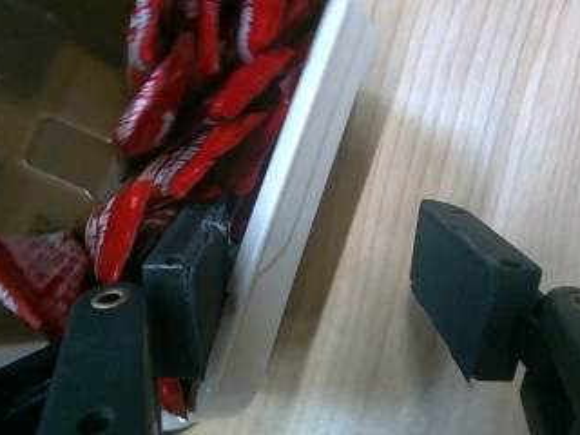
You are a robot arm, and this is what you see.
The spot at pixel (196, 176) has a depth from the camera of 8.4 cm.
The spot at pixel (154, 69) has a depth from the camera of 10.0 cm.
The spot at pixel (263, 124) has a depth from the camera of 10.5 cm.
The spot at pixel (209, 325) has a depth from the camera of 7.5 cm.
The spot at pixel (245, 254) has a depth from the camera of 9.0 cm.
